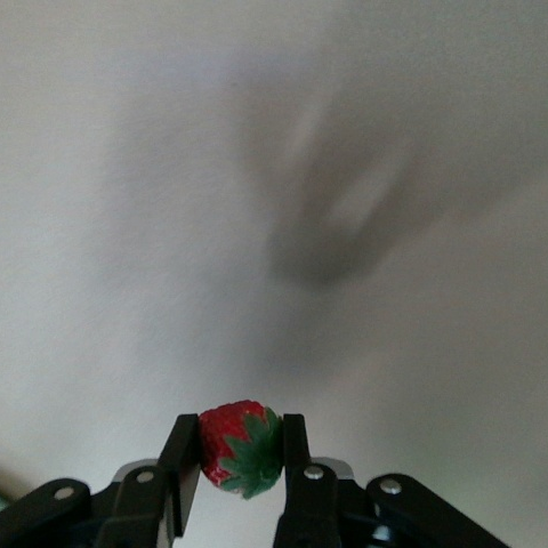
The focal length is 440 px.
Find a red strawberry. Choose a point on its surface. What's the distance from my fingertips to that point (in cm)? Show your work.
Where the fingertips would meet: pixel (240, 436), depth ≈ 16.4 cm
Red strawberry: pixel (241, 448), depth ≈ 13.7 cm
Forward = object depth − fingertip depth = 13.7 − 16.4 = -2.7 cm
Right of the fingertips ≈ 0.2 cm
Down from the fingertips ≈ -0.6 cm
Distance = √(forward² + right² + down²) = √((-2.7)² + 0.2² + (-0.6)²) = 2.8 cm
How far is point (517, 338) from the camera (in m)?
0.222
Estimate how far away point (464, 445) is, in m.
0.270
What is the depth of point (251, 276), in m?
0.216
